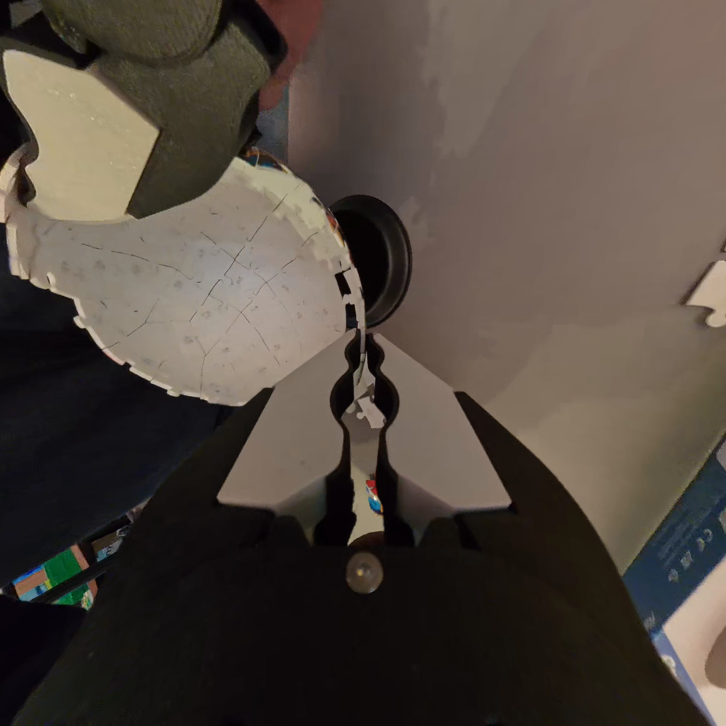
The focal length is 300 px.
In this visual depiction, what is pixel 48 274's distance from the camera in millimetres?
125

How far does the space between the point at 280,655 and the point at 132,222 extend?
0.186 m

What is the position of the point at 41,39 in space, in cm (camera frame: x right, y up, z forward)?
(-6.2, 6.2, 5.8)

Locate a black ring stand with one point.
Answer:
(385, 259)

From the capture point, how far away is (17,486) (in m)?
0.196

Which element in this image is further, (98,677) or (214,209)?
(214,209)

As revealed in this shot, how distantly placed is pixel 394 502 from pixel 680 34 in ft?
0.648

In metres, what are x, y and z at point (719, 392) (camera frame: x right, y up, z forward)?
(0.154, -0.013, 0.131)

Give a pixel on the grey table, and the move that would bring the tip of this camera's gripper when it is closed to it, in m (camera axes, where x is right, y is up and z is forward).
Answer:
(550,196), offset (0.091, 0.066, -0.004)

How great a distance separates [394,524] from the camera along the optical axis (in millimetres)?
246

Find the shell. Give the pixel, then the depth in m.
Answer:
[220, 294], 0.193 m

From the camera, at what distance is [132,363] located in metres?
0.157

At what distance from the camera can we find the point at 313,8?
75mm

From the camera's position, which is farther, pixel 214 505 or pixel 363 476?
pixel 363 476

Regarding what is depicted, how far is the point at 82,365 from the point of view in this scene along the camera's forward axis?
0.691 ft

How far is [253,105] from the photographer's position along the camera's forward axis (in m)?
0.065

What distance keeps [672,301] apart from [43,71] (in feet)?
0.703

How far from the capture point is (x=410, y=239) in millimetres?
194

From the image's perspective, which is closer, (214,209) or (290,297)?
(214,209)

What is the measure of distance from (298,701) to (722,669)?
0.578 ft

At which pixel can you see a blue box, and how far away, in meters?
(675,550), 0.133 meters
